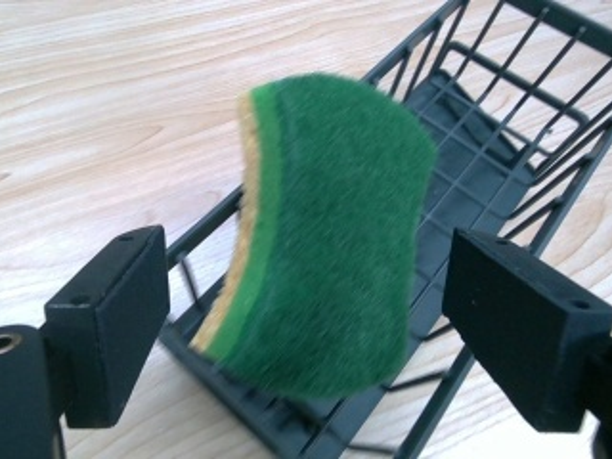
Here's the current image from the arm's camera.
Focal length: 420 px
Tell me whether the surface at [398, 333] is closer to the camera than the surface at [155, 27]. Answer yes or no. Yes.
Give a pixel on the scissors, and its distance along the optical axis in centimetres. Can't see any scissors.
